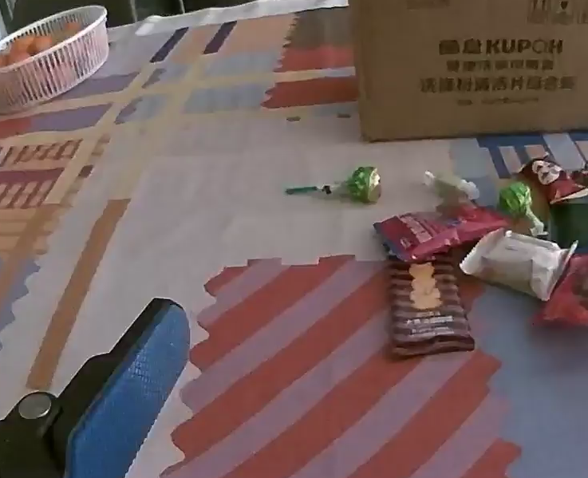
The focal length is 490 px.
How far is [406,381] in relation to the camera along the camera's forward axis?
0.839ft

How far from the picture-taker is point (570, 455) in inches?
7.83

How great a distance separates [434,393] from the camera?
0.810 feet

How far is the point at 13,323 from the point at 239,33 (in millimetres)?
541

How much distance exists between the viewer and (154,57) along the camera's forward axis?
2.224ft

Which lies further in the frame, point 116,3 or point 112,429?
point 116,3

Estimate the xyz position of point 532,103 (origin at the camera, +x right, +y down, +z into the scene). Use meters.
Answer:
(0.200, -0.112, 0.367)

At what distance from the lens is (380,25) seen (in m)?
0.341

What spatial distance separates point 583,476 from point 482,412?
0.210ft

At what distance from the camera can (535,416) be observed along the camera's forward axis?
0.724 feet

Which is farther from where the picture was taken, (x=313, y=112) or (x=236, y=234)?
(x=313, y=112)

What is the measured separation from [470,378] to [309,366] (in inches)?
3.54

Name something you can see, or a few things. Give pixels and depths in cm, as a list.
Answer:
- brown striped packet (427, 312): 27.5 cm
- open cardboard box (489, 45): 33.6 cm
- green lollipop (353, 186): 36.0 cm

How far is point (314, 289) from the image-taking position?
0.316 m

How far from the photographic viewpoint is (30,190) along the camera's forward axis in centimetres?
47.1

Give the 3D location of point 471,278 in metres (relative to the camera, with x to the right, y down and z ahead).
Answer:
(0.111, 0.027, 0.297)

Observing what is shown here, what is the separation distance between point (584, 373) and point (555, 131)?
0.799 ft

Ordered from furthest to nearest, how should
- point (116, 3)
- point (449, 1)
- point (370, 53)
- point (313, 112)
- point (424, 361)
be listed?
point (116, 3) → point (313, 112) → point (370, 53) → point (449, 1) → point (424, 361)
